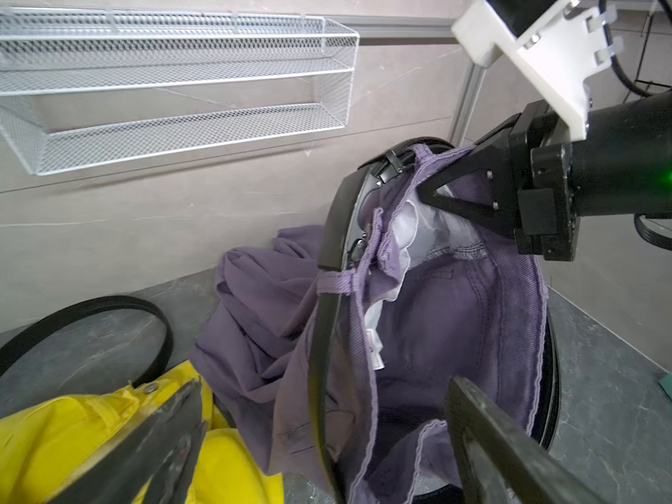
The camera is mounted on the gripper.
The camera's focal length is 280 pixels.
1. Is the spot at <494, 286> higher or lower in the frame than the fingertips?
The spot at <494, 286> is higher in the frame.
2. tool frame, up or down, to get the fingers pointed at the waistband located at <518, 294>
It's down.
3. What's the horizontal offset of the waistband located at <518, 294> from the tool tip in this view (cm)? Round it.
Estimate: 14 centimeters right.
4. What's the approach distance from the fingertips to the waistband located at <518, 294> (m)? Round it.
Roughly 0.11 meters ahead of the tips.
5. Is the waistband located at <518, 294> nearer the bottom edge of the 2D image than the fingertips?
No.
